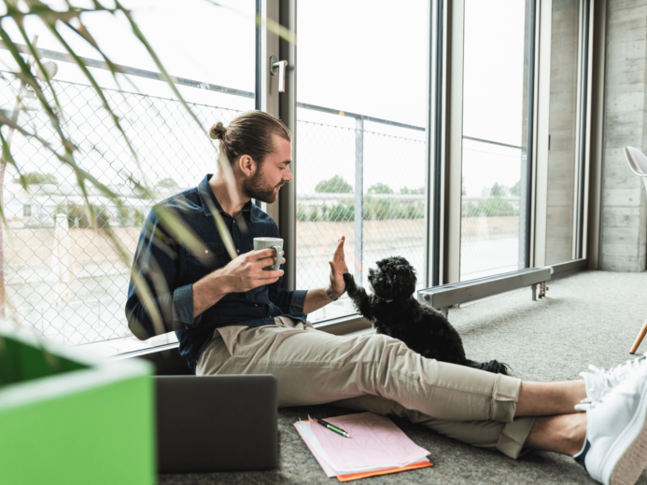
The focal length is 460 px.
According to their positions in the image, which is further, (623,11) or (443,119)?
(623,11)

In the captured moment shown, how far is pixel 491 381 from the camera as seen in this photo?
1.10 metres

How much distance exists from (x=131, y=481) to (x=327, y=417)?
1.09 metres

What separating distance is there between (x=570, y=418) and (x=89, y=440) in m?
1.09

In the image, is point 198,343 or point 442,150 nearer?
point 198,343

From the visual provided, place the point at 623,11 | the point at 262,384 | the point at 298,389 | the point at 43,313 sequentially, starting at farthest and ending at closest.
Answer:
1. the point at 623,11
2. the point at 43,313
3. the point at 298,389
4. the point at 262,384

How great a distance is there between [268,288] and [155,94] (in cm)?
71

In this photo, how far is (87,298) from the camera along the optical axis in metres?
1.59

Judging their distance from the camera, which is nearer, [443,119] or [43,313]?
[43,313]

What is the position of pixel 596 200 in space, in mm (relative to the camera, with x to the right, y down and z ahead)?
(2787, -425, 4703)

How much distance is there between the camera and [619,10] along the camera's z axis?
177 inches

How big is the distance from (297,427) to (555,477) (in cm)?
64

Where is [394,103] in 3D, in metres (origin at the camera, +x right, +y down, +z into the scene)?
(0.42, -0.82, 2.70)

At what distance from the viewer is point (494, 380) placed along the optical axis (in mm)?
1101

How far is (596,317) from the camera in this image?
261 cm

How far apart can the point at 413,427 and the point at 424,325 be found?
378mm

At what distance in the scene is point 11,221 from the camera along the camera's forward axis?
55.1 inches

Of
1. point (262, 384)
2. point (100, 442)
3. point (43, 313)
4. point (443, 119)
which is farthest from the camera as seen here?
point (443, 119)

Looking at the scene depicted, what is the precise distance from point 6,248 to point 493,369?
1515mm

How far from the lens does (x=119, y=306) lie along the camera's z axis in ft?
5.44

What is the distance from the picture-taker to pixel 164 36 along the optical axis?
0.31 metres

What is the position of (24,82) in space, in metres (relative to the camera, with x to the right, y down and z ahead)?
(-0.19, -0.10, 0.29)

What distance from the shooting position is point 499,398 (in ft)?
3.53
